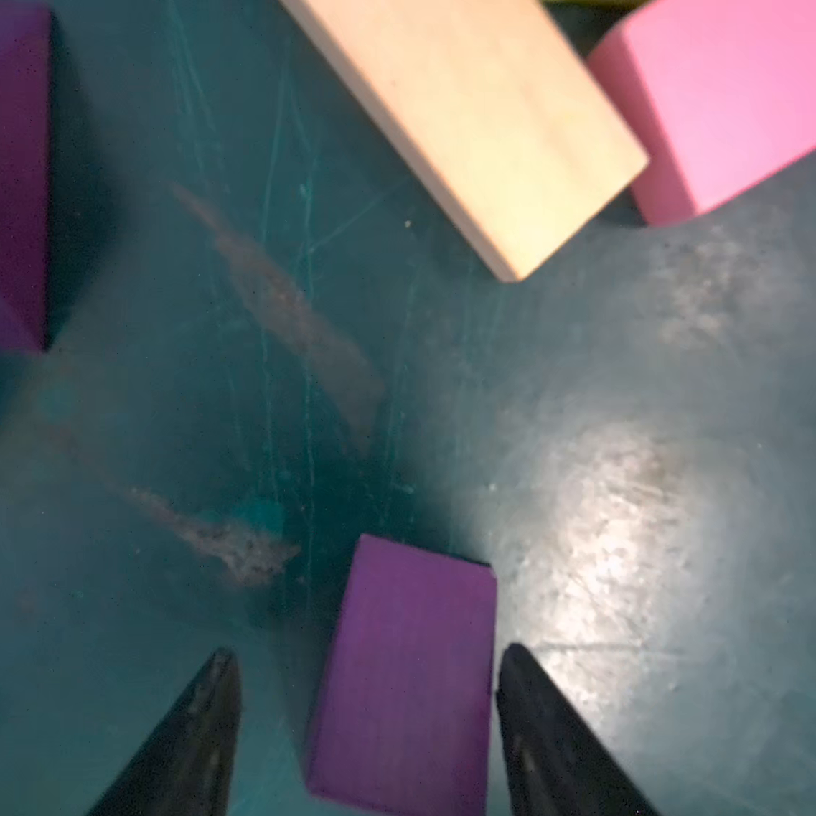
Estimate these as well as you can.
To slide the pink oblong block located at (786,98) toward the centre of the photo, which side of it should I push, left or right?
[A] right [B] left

A

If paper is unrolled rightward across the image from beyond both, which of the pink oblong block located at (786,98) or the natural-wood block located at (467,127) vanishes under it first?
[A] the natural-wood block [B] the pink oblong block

A

